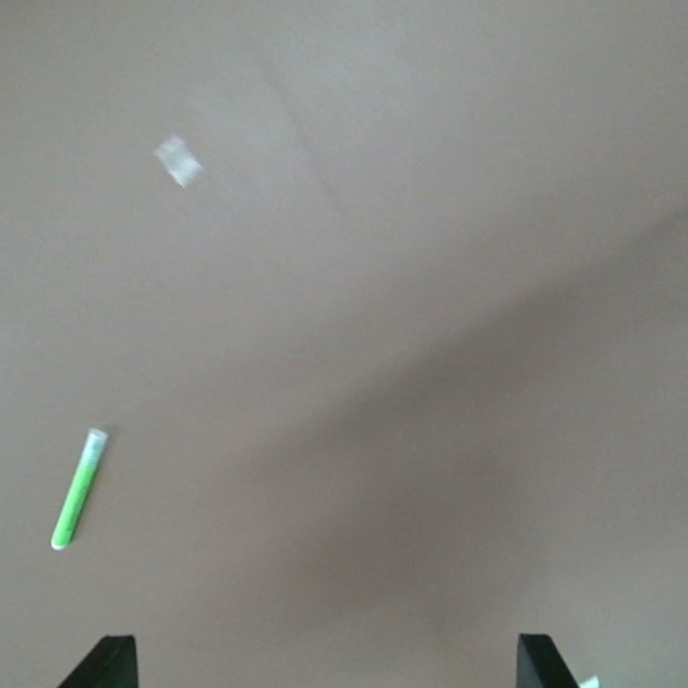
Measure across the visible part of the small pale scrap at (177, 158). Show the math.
True span ≈ 3.4 cm
Opposite edges: (165, 141), (191, 177)
Apparent span = sqrt((191 - 165)^2 + (177 - 141)^2) = 44 px
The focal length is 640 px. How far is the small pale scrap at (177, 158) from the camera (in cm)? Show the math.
Distance = focal length * true span / apparent span = 640 * 3.4 / 44 = 49.5 cm
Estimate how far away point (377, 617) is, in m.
0.656
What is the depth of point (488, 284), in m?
0.545
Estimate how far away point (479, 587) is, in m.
0.644
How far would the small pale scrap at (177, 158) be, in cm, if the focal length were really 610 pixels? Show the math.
Distance = focal length * true span / apparent span = 610 * 3.4 / 44 = 47.1 cm
